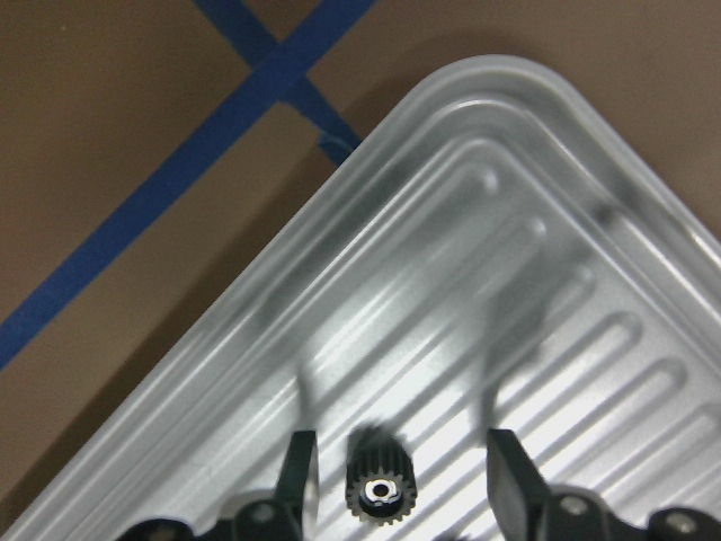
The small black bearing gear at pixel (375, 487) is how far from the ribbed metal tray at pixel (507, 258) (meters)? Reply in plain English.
Straight-line distance, the ribbed metal tray at pixel (507, 258) to the small black bearing gear at pixel (375, 487): 0.08 m.
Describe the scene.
A shiny, ribbed metal tray with rounded corners sits on a brown surface marked with strips of blue tape. A small black toothed part with a light-coloured centre is in the tray, between the two black fingers of a gripper at the bottom edge of the view.
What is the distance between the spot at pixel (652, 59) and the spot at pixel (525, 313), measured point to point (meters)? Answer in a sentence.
Measured point to point, the spot at pixel (652, 59) and the spot at pixel (525, 313) are 0.08 m apart.
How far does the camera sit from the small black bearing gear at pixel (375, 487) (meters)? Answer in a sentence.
The small black bearing gear at pixel (375, 487) has a depth from the camera of 0.16 m.
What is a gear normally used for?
Transmitting rotation between machine parts
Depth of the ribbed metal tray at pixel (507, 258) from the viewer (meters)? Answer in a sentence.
Measured from the camera, the ribbed metal tray at pixel (507, 258) is 0.15 m away.
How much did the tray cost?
Can't tell from the photo
